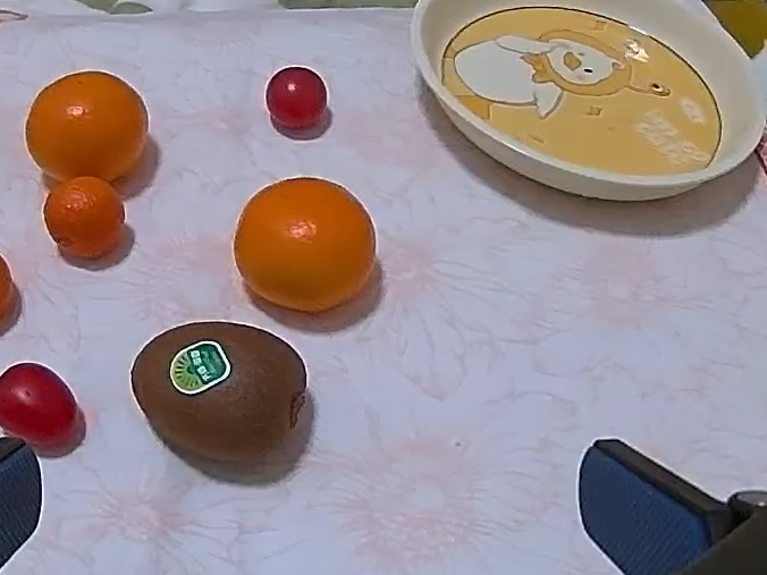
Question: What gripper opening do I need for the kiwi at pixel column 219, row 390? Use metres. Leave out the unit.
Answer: 0.063

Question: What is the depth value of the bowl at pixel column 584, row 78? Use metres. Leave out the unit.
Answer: 0.459

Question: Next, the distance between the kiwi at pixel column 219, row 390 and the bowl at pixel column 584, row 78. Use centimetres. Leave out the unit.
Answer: 29.3

